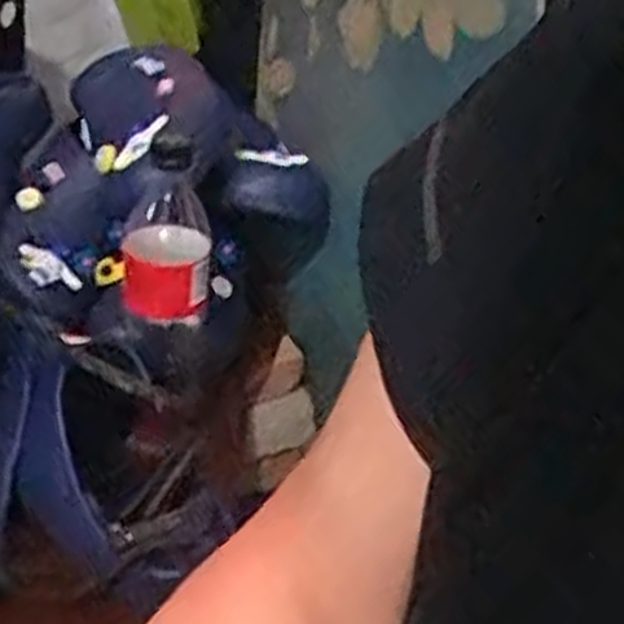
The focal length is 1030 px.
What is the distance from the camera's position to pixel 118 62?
0.929m

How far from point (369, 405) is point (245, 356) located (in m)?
0.544

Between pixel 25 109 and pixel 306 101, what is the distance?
10.78 inches

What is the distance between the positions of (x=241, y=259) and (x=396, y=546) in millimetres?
540

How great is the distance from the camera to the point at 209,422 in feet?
2.982

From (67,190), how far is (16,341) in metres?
0.251

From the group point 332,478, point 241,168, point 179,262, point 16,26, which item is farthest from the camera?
point 16,26

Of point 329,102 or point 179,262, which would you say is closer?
point 179,262

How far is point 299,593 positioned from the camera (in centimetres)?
40.4

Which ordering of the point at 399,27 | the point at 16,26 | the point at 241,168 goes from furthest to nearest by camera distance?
the point at 16,26 → the point at 241,168 → the point at 399,27

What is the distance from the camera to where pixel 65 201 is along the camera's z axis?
3.008 ft

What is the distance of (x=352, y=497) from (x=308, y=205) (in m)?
0.572

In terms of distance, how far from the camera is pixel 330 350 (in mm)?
1026

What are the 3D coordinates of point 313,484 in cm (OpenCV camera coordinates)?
(0.1, 6.7, 40.6)

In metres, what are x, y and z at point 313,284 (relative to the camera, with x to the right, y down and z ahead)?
(0.002, -0.026, 0.974)

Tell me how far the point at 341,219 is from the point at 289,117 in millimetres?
119

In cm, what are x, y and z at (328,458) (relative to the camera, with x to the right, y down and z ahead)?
(0.6, 5.7, 40.6)

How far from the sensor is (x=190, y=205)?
75.4 centimetres

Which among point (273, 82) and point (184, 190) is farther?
point (273, 82)

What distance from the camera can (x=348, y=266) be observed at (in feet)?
3.302

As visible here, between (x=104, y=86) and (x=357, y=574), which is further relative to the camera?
(x=104, y=86)

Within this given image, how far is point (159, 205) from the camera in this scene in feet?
2.426

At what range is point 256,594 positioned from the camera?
404 millimetres
